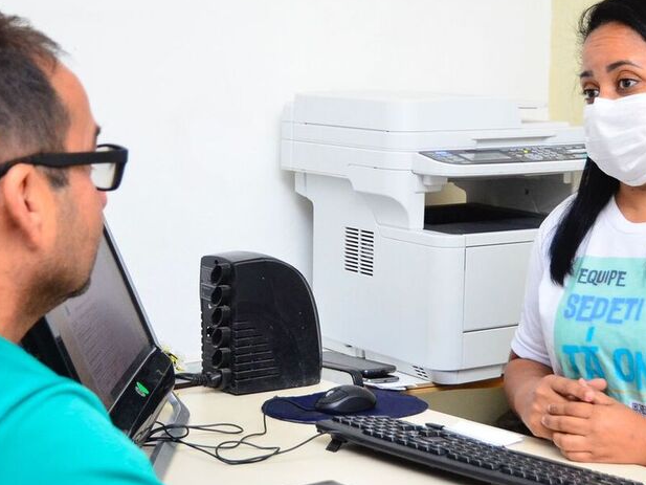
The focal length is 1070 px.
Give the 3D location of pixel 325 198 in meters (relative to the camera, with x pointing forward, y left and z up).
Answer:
(2.58, -0.01, 0.11)

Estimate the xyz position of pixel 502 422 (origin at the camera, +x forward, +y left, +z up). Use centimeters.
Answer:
(210, -36, -36)

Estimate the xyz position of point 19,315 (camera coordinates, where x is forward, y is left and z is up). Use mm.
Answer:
(905, 253, -62)

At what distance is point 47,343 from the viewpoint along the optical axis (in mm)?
1233

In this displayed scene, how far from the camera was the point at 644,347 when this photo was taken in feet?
5.45

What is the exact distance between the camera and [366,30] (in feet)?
9.16

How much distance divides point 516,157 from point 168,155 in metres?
0.81

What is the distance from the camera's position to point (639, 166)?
1.75 m

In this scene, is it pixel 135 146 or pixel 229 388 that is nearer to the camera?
pixel 229 388

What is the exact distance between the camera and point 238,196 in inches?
104

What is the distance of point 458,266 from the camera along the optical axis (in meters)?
2.25

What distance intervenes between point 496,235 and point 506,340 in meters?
0.24

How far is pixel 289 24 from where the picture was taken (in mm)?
2665

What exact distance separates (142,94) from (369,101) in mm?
519

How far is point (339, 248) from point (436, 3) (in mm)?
795

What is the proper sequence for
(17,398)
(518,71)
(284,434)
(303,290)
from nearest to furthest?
1. (17,398)
2. (284,434)
3. (303,290)
4. (518,71)

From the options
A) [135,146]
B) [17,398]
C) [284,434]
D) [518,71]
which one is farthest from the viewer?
[518,71]

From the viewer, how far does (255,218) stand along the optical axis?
2.68m

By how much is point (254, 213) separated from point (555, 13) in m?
1.13

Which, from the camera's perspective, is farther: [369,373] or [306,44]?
[306,44]

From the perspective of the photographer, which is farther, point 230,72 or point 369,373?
point 230,72

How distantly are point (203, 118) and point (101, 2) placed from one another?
1.16 feet

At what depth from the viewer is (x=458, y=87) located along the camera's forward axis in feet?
9.80
